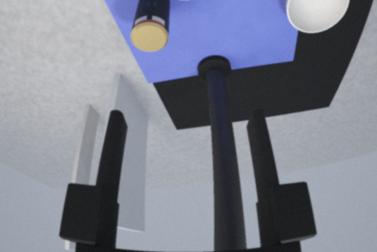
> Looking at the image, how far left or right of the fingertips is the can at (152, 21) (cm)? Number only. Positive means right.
-5.8
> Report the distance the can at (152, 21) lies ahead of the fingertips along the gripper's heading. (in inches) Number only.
9.9
